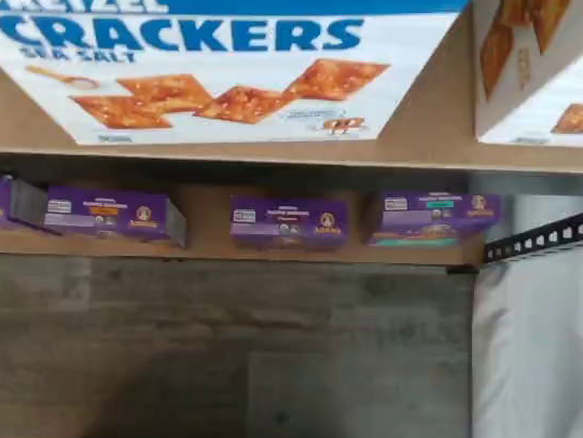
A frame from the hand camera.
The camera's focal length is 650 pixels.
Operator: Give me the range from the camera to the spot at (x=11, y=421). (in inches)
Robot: 38.8 inches
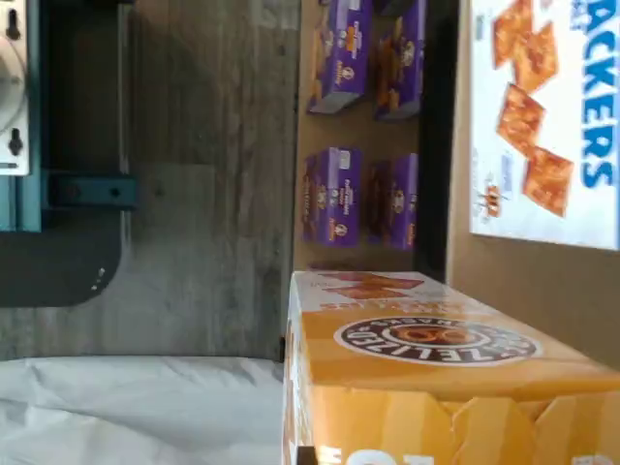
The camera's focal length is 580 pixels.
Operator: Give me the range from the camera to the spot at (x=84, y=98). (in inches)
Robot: 27.2 inches
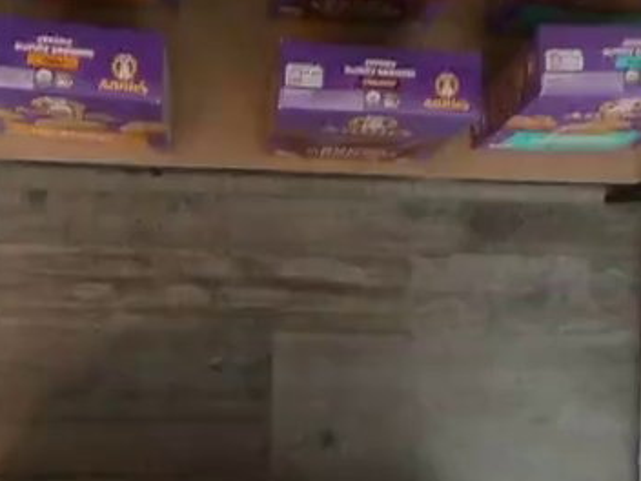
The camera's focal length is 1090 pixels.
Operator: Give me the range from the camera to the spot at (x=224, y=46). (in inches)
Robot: 36.8 inches
